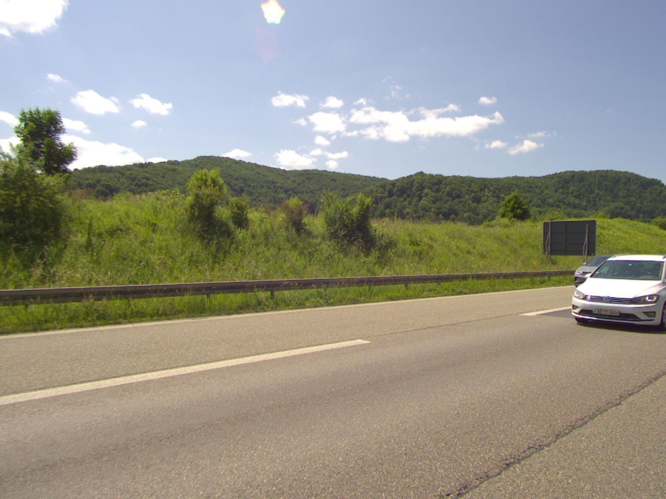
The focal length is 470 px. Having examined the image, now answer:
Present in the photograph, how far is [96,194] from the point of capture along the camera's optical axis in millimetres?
17635

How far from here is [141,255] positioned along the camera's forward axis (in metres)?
14.7

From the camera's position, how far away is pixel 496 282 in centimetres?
2071

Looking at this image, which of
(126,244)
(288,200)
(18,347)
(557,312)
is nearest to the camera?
(18,347)

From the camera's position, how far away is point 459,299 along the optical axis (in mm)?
15820

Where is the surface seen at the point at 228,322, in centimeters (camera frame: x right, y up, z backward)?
(-229, -154, -1019)

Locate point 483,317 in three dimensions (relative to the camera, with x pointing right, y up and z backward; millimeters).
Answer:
(3566, -1561, -11083)

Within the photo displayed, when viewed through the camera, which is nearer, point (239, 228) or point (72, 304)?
point (72, 304)

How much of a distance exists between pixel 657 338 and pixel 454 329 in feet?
11.6

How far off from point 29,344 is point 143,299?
11.1 ft

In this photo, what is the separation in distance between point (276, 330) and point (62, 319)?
447cm

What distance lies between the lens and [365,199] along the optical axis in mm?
22653

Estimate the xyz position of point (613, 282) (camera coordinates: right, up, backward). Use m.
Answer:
(6.10, -0.69, -10.17)

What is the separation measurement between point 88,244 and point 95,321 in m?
5.64

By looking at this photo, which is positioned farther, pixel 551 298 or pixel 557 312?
pixel 551 298

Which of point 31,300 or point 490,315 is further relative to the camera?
point 490,315

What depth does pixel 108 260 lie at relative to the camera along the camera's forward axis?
13.7 m

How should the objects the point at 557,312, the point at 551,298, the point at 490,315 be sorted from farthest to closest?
the point at 551,298
the point at 557,312
the point at 490,315

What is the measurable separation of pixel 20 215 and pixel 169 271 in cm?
479

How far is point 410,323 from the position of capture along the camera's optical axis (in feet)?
32.9

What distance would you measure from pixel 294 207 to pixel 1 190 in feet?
35.9

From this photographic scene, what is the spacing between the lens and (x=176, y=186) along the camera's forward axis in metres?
18.5

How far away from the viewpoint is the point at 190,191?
17.4m
